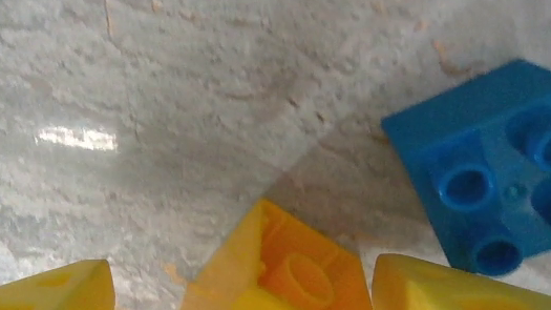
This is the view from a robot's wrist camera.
From the camera's perspective, should a hand pushing the bigger blue brick at pixel x=489, y=173 sideways toward the gripper start on its left or right side?
Right.
To separate the bigger blue brick at pixel x=489, y=173 from the gripper, is it good advice to move the bigger blue brick at pixel x=489, y=173 toward the camera image's right?
Yes.
